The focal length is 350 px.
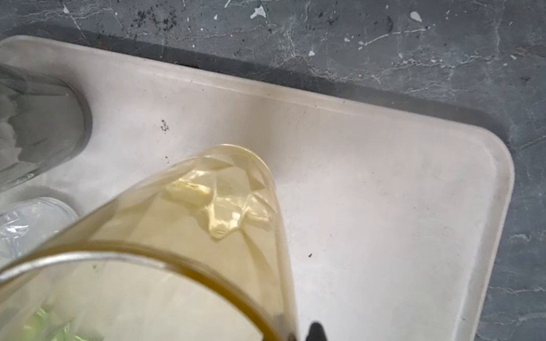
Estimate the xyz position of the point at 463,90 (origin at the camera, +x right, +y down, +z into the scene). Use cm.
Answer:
(13.8, -5.5, 23.6)

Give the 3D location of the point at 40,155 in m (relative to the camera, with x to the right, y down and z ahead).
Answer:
(-0.135, -0.010, 0.212)

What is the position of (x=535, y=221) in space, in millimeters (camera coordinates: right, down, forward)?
(199, 35, 250)

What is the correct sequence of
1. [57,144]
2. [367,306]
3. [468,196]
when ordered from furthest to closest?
[367,306] > [468,196] > [57,144]

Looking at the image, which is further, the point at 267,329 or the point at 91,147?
the point at 91,147

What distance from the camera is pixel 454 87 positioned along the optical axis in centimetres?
23.6

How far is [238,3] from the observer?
23.9 cm

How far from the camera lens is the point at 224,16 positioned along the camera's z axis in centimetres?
24.1

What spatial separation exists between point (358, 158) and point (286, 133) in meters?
0.055

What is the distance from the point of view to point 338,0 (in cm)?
23.2

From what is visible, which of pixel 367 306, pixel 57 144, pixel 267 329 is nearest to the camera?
pixel 267 329

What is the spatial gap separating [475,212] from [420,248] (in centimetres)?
4.7

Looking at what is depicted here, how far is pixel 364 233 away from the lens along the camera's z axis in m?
0.260

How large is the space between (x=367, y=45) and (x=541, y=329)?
0.815ft

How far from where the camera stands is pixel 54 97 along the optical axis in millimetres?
222

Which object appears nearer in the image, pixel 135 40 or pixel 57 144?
pixel 57 144

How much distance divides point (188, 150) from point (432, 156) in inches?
7.01

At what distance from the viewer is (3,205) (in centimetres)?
27.8

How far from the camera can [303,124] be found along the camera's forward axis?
0.247 m

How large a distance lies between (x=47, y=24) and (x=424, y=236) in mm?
312

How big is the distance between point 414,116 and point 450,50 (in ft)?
0.175

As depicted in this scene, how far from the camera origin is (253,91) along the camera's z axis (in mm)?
244
